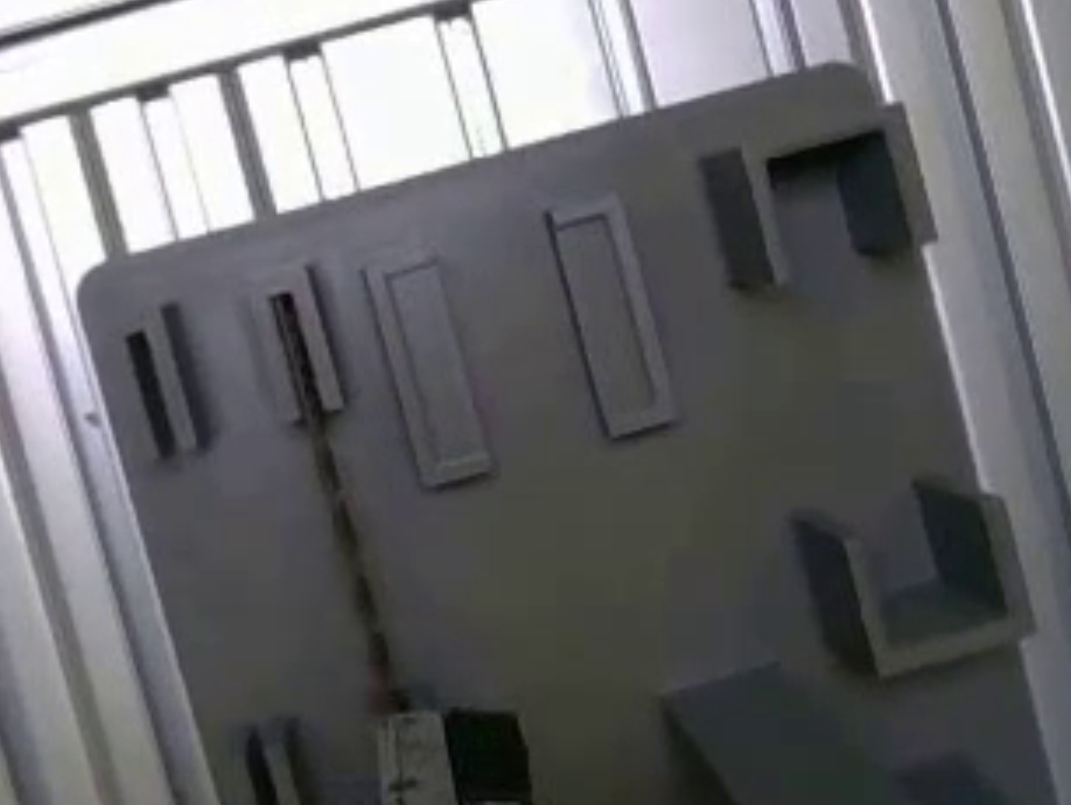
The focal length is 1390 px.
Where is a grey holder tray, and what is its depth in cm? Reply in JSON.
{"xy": [631, 379], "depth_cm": 34.2}
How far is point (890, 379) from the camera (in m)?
0.350
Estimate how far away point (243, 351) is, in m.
0.349
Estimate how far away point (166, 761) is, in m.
0.363
